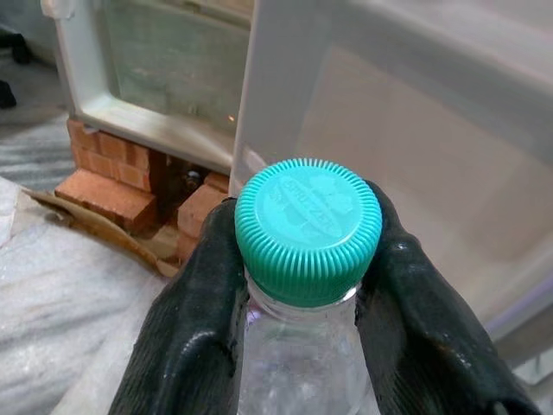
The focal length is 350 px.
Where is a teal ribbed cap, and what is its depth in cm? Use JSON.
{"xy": [308, 216], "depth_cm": 7.2}
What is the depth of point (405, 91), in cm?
31.8
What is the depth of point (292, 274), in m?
0.066
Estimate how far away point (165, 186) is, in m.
0.869
